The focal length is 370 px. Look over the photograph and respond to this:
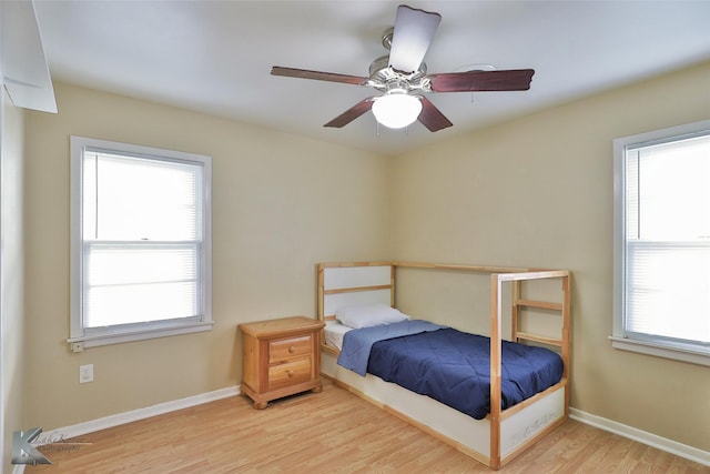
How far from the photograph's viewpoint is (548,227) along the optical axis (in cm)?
303

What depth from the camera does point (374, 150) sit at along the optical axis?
4.30 meters

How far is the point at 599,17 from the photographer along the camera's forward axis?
1.83 meters

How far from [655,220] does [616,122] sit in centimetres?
74

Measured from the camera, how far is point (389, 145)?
411cm

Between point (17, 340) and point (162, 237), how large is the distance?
1080mm

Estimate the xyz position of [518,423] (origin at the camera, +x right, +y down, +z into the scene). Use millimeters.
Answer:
(1053, 1199, 2371)

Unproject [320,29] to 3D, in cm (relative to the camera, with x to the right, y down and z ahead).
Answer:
(-18, -108, 193)

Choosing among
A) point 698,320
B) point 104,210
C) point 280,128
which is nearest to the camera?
point 698,320

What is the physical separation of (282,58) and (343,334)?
2.34m

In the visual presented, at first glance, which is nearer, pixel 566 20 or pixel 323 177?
pixel 566 20

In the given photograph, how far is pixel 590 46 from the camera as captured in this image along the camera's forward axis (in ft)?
6.82

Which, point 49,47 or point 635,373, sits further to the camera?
point 635,373

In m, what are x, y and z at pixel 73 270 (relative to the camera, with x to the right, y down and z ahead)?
(-1.97, 0.23, 2.58)

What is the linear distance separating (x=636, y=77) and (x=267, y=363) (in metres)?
3.40

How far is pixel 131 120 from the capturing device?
282cm

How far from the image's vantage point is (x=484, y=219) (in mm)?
3514

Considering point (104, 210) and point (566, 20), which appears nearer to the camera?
point (566, 20)

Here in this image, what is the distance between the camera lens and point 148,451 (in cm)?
240

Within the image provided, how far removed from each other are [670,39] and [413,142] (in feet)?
7.39

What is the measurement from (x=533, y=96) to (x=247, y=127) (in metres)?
2.42

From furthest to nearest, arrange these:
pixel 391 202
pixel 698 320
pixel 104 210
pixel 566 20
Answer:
1. pixel 391 202
2. pixel 104 210
3. pixel 698 320
4. pixel 566 20

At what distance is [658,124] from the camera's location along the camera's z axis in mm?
2463
